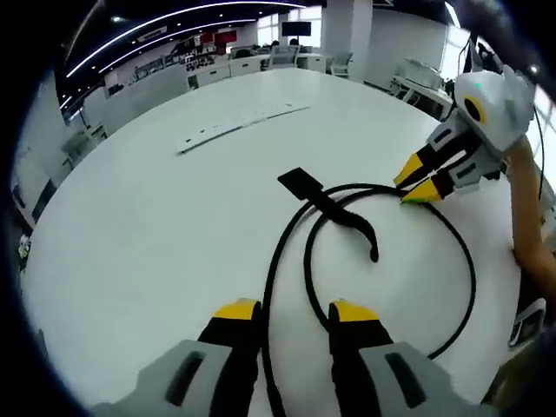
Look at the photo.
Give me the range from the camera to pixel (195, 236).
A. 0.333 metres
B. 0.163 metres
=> B
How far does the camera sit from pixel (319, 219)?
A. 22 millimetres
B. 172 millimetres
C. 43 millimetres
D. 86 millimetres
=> B
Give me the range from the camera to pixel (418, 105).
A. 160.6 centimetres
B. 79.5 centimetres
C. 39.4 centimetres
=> A
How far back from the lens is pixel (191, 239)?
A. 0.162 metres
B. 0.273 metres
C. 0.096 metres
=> A
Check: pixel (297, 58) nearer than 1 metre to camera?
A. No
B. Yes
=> A
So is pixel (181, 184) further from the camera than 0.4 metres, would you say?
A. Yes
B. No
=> B
